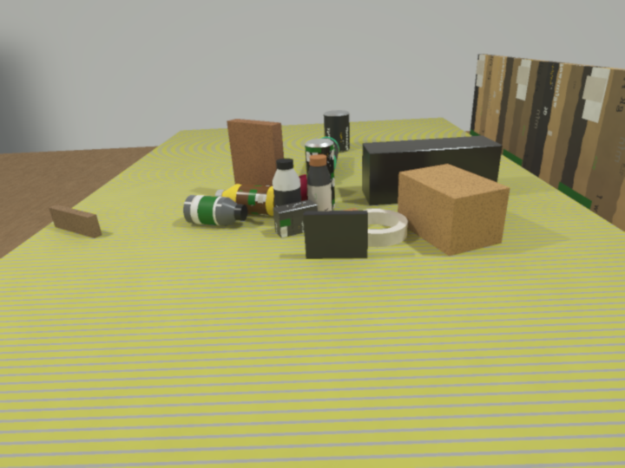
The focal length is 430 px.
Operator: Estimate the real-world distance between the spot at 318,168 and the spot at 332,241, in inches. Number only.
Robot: 6.4
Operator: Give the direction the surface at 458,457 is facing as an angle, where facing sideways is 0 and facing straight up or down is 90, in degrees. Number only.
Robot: 90
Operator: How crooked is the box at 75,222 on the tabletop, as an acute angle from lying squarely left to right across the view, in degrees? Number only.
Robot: 30
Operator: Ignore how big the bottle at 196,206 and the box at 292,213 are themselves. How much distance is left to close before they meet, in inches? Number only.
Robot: 2.5
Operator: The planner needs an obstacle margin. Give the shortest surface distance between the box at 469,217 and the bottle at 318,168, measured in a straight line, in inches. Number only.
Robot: 4.7
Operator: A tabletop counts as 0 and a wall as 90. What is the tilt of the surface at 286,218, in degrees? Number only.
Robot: 90
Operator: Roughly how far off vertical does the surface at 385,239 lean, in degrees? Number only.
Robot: 0
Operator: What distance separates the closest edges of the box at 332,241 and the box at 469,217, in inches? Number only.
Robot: 4.2
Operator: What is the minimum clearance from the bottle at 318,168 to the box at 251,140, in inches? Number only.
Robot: 3.5
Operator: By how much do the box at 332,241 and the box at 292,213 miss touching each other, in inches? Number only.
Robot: 3.0
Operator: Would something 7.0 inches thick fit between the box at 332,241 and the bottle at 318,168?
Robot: No.
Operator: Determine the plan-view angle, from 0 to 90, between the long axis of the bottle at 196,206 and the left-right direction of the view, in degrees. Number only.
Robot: 16
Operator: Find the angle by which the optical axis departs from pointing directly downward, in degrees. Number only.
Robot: 65
